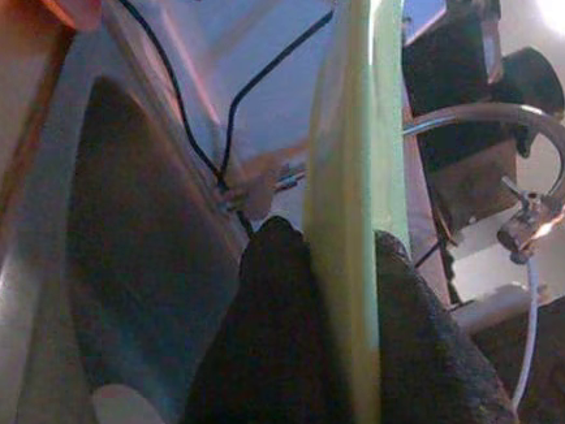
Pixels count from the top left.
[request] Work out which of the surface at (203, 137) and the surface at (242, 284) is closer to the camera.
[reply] the surface at (242, 284)
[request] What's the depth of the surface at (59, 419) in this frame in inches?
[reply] 6.3 inches
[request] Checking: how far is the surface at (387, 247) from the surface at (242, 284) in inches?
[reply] 0.8 inches
